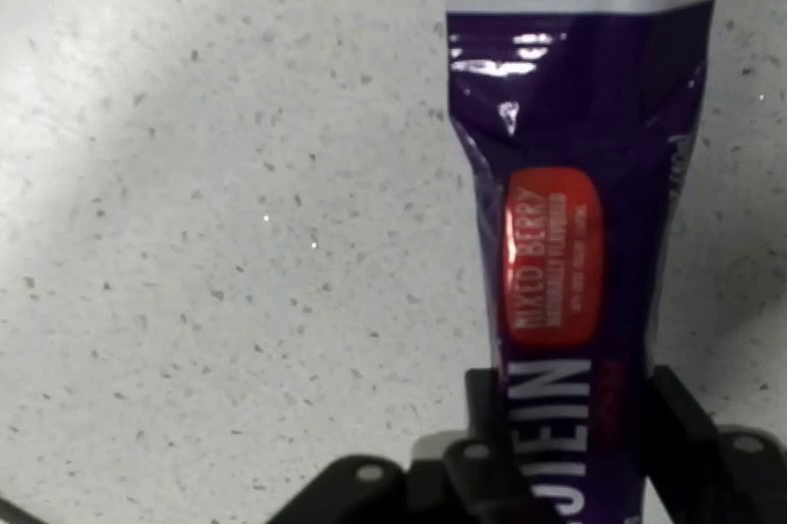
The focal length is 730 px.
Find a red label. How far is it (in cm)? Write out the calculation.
Pixel: (553, 247)
Opposite edges: (552, 167), (552, 347)
Apparent span = 347 − 167 = 180 px
Actual span ≈ 3.5 cm
Distance from the camera = focal length × actual span / apparent span = 730 × 3.5 / 180 = 14.2 cm
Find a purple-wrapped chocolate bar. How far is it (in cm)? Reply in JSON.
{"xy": [579, 68], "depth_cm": 12.3}
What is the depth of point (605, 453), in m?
0.154
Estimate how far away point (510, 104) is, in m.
0.127
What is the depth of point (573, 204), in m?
0.132
